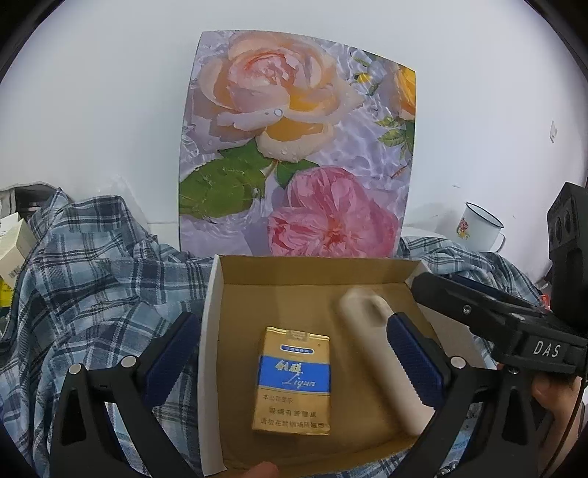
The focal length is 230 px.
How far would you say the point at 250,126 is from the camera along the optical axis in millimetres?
223

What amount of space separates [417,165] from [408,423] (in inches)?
16.54

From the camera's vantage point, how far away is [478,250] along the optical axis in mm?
356

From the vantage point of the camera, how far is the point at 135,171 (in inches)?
10.60

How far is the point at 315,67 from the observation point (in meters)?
0.208

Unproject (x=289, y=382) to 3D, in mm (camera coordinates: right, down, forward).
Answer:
(-4, 96, 141)

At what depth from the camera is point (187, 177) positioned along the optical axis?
229mm

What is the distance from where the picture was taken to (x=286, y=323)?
20.3cm

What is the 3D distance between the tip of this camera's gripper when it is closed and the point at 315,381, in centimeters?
6.7

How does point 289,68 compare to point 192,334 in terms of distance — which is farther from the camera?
point 289,68

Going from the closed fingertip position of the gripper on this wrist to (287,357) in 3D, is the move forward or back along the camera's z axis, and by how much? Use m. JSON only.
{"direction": "forward", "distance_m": 0.028}

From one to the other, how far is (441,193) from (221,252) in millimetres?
473

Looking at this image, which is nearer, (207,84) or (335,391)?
(335,391)

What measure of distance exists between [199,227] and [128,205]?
149mm

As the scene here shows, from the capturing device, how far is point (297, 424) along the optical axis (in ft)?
0.382

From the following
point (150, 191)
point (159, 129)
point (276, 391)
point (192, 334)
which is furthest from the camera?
point (150, 191)

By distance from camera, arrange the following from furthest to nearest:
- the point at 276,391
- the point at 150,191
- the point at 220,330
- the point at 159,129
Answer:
the point at 150,191, the point at 159,129, the point at 220,330, the point at 276,391

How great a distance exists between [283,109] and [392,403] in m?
0.314

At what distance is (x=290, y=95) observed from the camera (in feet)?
0.713

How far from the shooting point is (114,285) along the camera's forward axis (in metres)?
0.183

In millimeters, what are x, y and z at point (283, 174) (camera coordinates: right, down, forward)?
(-12, -83, 249)

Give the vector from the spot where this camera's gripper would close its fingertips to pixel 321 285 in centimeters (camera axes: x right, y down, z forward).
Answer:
(3.0, 0.6, 11.5)

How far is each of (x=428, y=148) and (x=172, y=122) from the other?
17.56 inches

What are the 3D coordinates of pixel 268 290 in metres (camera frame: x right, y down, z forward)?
(-0.026, 0.044, 0.229)

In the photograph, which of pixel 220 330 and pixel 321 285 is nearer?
pixel 220 330

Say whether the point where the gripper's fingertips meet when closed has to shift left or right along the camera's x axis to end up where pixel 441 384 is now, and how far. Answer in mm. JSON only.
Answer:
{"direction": "right", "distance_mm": 51}

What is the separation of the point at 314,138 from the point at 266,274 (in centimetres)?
16.3
